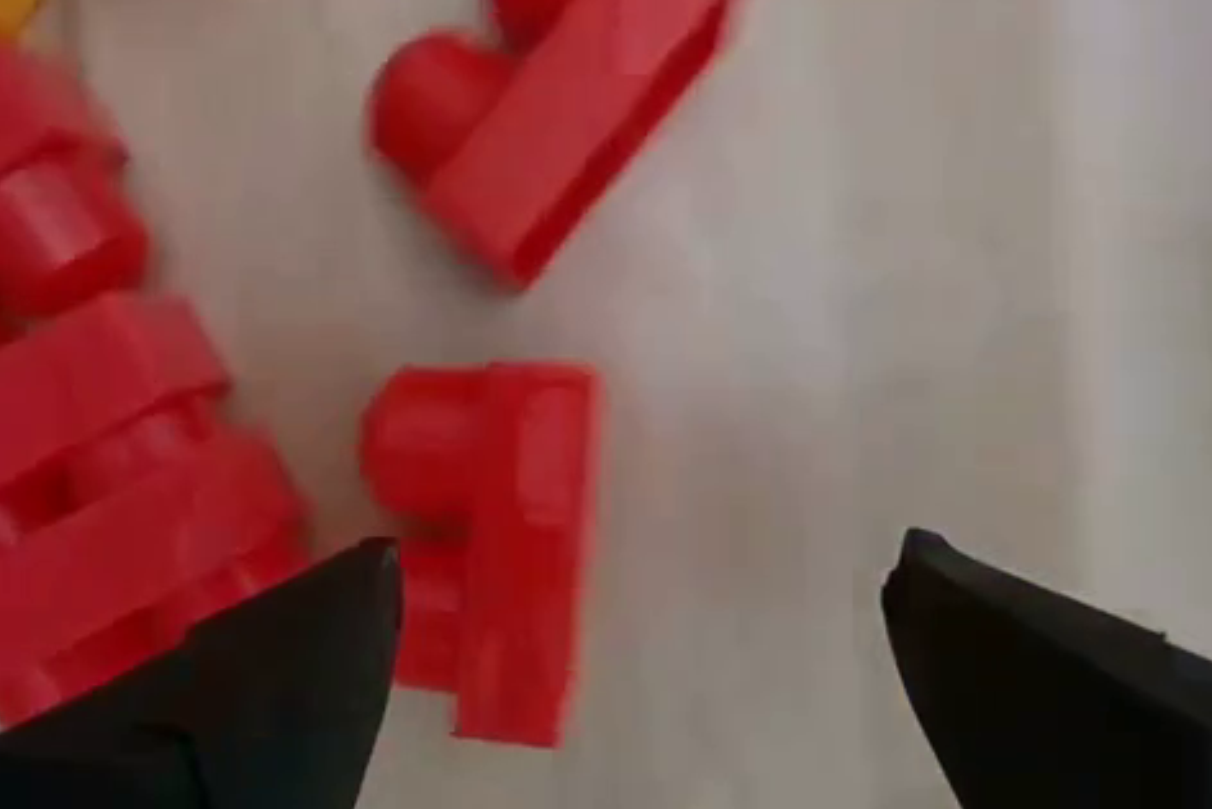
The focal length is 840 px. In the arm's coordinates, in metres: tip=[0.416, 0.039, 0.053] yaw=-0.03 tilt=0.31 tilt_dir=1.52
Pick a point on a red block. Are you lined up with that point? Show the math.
Red block: pixel (476, 448)
Where the gripper would land: (618, 495)
Offset right in the image ~ -0.025 m
Offset up in the image ~ 0.012 m
Image right, in the arm's axes = (cos(yaw), sin(yaw)) = (cos(-0.03), sin(-0.03)) = (1.000, -0.030)
Image up, in the arm's axes = (-sin(yaw), cos(yaw)) = (0.030, 1.000)
Move = offset right * image right + offset up * image up = -0.025 * (1.000, -0.030) + 0.012 * (0.030, 1.000) = (-0.025, 0.013) m
Goal = tip + move = (0.416, 0.039) + (-0.025, 0.013) = (0.391, 0.052) m
Length of the move = sqrt((-0.025)**2 + 0.013**2) = 0.028 m
Lined up (within 0.02 m)? 0.028 >= 0.02, so no
